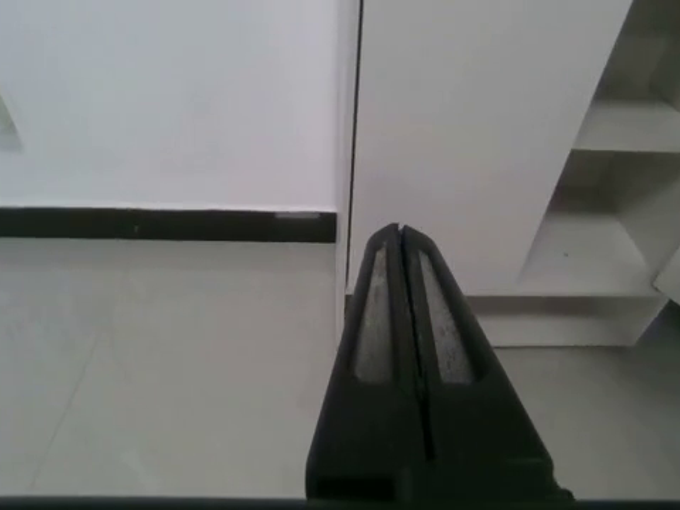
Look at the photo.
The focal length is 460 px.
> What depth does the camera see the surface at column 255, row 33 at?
Close to 57.3 cm.
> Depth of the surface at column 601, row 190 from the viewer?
69.3 cm, roughly.
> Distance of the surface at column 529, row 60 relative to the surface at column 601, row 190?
Best guess: 40.5 cm.
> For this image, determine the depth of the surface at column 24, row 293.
67.8 cm, roughly.
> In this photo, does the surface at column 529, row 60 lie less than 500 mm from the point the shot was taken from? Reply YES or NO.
YES
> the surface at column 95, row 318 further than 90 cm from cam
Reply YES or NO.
NO
